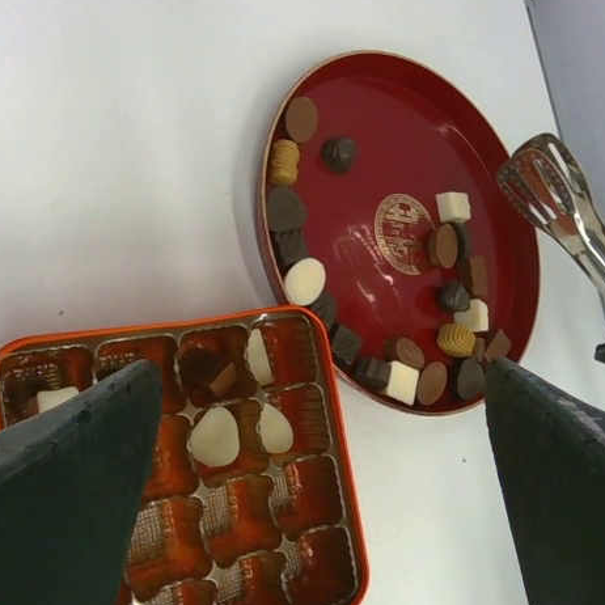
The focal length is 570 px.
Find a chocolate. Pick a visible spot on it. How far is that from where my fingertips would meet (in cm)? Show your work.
Where the fingertips would meet: at (320, 370), depth ≈ 14.9 cm
Chocolate: at (286, 212), depth ≈ 39.1 cm
Ahead = object depth − fingertip depth = 39.1 − 14.9 = 24.2 cm
Right of the fingertips ≈ -2.7 cm
Down from the fingertips ≈ -7.8 cm
Distance = √(ahead² + right² + down²) = √(24.2² + (-2.7)² + (-7.8)²) = 25.6 cm
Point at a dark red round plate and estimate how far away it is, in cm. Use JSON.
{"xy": [386, 104], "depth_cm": 49.2}
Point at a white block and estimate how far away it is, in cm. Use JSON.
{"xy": [398, 389], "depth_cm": 42.2}
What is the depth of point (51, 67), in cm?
33.8
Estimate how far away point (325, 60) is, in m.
0.429
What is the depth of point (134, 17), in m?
0.374
